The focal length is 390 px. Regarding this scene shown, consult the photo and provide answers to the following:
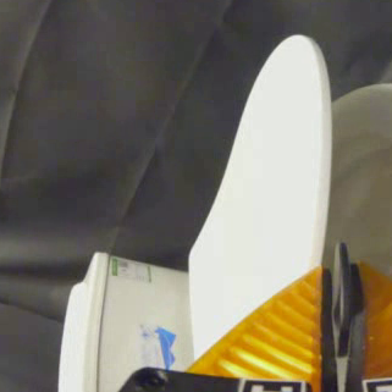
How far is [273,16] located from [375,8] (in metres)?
0.25

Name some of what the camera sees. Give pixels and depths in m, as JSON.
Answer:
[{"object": "tank", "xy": [118, 336], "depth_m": 0.528}]

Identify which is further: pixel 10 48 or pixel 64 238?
pixel 64 238

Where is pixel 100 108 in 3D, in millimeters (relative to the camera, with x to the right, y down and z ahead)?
(-246, -229, 939)

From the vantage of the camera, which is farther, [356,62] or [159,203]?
[159,203]

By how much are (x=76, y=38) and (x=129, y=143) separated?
0.33m

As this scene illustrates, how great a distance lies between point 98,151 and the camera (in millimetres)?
1020

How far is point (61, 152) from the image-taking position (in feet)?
3.33

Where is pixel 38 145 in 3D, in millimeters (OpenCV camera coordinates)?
(-437, -122, 999)

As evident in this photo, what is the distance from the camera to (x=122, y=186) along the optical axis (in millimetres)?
1104

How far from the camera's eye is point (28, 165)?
1038mm

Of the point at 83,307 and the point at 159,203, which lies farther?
the point at 159,203

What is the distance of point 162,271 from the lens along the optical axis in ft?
2.24

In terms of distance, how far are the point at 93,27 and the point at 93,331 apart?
69.7 centimetres

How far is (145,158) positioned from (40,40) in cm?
43.7

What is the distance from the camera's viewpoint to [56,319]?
1549 millimetres

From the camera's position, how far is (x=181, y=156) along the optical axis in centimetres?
104.5

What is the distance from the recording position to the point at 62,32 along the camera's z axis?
804 mm
